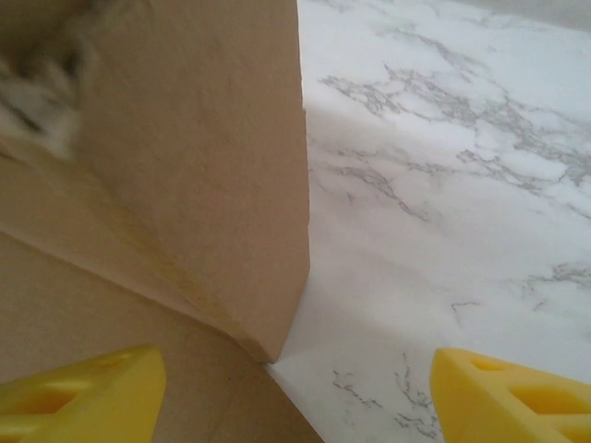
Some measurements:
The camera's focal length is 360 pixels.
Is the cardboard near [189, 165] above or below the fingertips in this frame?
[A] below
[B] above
B
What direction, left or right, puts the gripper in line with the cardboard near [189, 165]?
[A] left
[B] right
A
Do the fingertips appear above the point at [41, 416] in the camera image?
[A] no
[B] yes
B
